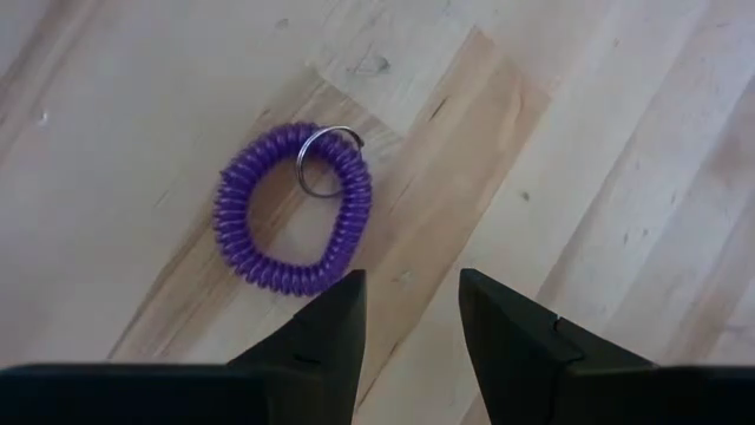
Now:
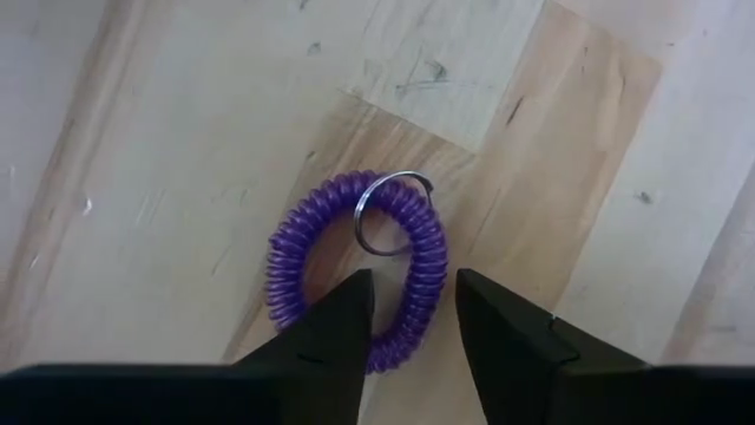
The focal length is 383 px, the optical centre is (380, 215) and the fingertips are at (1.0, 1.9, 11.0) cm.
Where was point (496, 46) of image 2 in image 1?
[430, 55]
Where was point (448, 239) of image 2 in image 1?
[374, 196]
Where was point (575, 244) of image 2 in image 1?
[470, 223]
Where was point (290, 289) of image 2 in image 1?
[236, 217]
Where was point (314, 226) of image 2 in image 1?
[262, 164]
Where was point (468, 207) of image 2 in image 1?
[392, 178]
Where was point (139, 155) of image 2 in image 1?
[105, 82]
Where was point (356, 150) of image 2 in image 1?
[306, 115]
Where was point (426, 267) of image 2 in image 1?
[353, 207]
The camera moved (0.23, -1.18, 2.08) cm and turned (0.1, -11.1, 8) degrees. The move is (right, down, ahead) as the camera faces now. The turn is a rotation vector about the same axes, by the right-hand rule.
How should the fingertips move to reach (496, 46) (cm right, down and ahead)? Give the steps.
Match in image 1: (430, 55)
Lens distortion: small
Without the rotation = (430, 55) rotated by (-0.1, 11.1, -8) degrees = (484, 39)
Disparity in x = 484 - 496 = -12 px
Pixels from centre = 484 - 380 = 104 px
Depth = (focal length × move right - pixels from centre × move ahead) / disparity = (383 × 0.23 - 104 × 2.08) / (-12) = (88.09 - 216.32) / (-12) = -128.23 / (-12) = 10.7 cm
Right of the camera = (x - centre x) × depth / focal length = (496 - 380) × 10.7 / 383 = 3.2 cm
Down from the camera = (y - centre y) × depth / focal length = (46 - 215) × 10.7 / 383 = -4.7 cm
From the fingertips = (right, down, depth) - fingertips = (3.2, -4.7, 10.7) - (1.0, 1.9, 11.0) = (2.2, -6.6, -0.3) cm
Between the fingers? no
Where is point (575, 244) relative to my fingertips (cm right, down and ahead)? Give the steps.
Match in image 1: (470, 223)
Lens distortion: small
Without the rotation = (470, 223) rotated by (-0.1, 11.1, -8) degrees = (553, 205)
Disparity in y = 205 - 244 = -39 px
Pixels from centre = 205 - 215 = -10 px
Depth = (focal length × move down - pixels from centre × move ahead) / disparity = (383 × (-1.18) - (-10) × 2.08) / (-39) = (-451.94 - (-20.8)) / (-39) = -431.14 / (-39) = 11.1 cm
Right of the camera = (x - centre x) × depth / focal length = (575 - 380) × 11.1 / 383 = 5.7 cm
Down from the camera = (y - centre y) × depth / focal length = (244 - 215) × 11.1 / 383 = 0.8 cm
From the fingertips = (right, down, depth) - fingertips = (5.7, 0.8, 11.1) - (1.0, 1.9, 11.0) = (4.7, -1.1, 0.1) cm
Between the fingers? maybe
